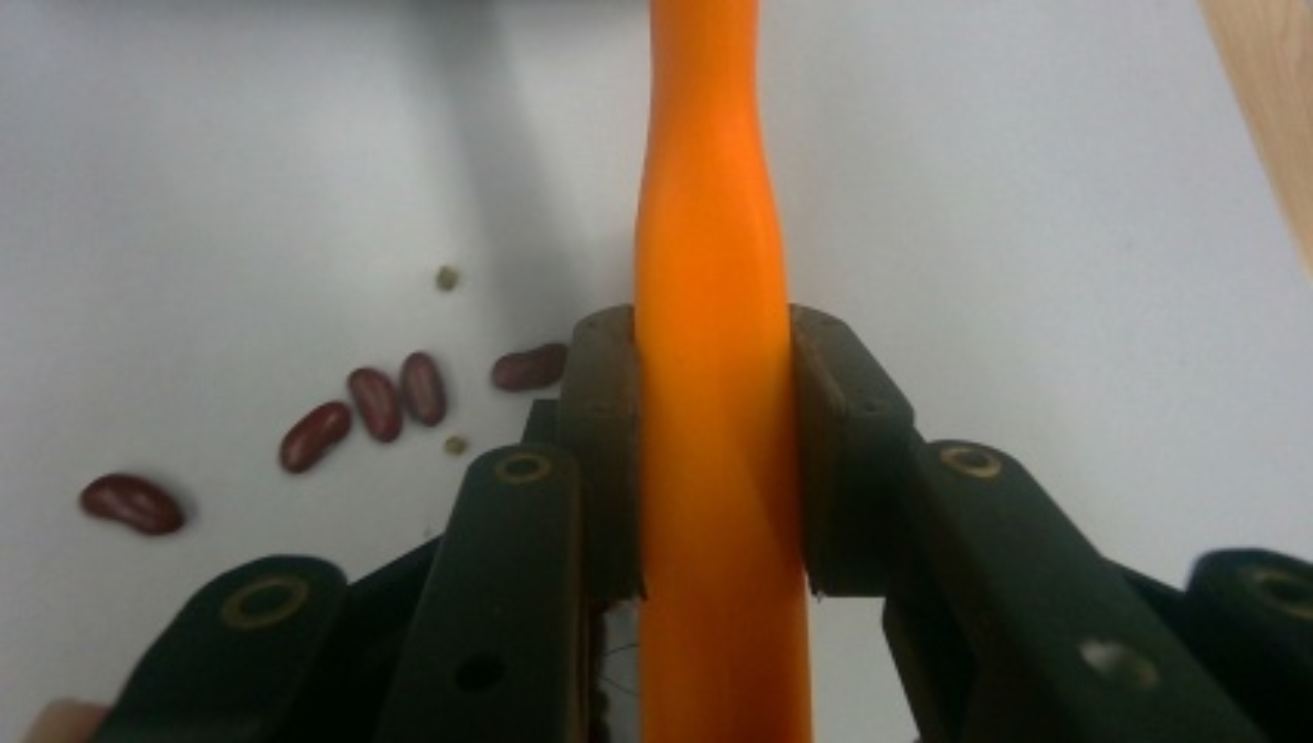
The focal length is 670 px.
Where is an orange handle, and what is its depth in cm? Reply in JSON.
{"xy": [723, 620], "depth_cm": 8.1}
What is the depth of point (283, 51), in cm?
14.0
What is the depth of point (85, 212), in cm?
12.6
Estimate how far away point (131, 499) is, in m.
0.119
